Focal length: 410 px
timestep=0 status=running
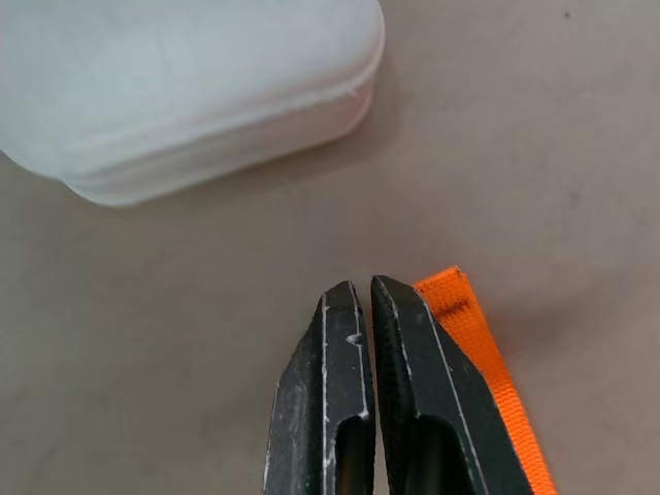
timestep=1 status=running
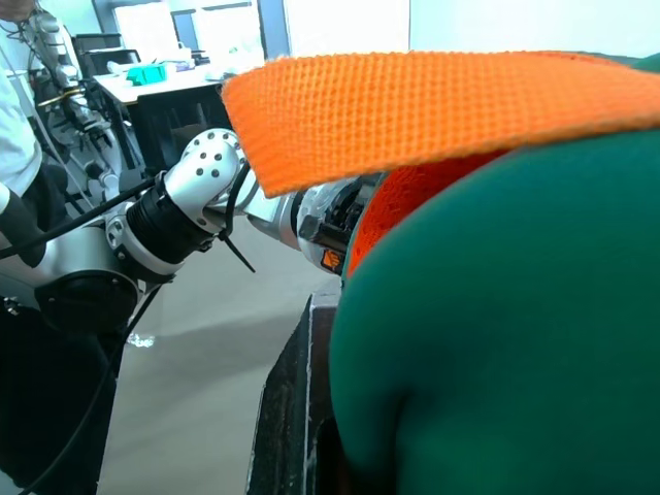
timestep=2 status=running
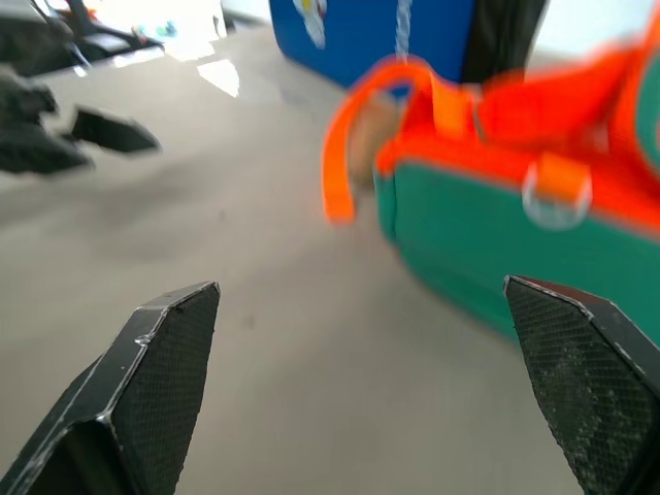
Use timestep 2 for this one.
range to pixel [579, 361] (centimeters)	7
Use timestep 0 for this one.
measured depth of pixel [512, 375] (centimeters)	10
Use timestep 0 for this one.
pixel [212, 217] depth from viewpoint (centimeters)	11
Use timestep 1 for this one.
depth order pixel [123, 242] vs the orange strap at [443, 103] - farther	pixel [123, 242]
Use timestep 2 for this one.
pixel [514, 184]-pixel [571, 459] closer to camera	pixel [571, 459]
